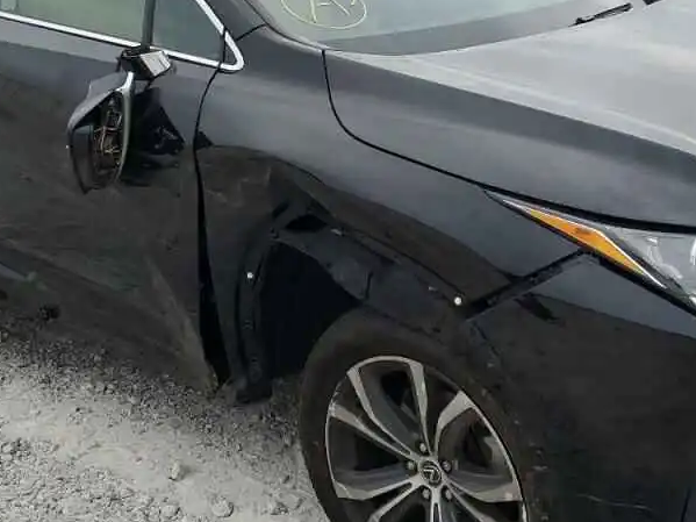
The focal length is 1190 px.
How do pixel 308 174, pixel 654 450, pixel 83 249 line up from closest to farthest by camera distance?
pixel 654 450
pixel 308 174
pixel 83 249

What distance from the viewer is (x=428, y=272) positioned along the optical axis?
251cm

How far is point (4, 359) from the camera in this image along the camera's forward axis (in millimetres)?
4397

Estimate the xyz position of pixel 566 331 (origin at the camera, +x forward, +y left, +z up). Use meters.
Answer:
(2.32, -0.43, -0.14)

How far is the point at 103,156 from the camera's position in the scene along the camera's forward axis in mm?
3108

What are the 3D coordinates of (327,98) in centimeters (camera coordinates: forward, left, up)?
(281, 5, 38)

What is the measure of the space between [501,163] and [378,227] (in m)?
0.31

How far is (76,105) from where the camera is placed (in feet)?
10.9

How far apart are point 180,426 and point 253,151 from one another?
1.29m

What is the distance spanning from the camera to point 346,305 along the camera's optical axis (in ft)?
9.19

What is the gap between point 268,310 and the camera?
3.01 metres

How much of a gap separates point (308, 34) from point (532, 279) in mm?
1021

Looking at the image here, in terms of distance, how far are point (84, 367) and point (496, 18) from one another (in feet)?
6.47

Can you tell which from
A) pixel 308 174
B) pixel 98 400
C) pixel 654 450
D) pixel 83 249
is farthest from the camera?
pixel 98 400

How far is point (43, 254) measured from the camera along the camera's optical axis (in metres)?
3.58

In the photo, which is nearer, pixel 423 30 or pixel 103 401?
pixel 423 30

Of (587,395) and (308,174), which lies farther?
(308,174)

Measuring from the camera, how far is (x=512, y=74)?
2823mm

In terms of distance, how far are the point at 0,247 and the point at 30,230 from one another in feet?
0.69

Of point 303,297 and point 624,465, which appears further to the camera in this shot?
point 303,297

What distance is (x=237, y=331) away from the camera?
10.1ft

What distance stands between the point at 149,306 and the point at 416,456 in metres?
0.95

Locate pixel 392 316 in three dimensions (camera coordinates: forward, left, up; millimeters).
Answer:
(2590, -96, -120)
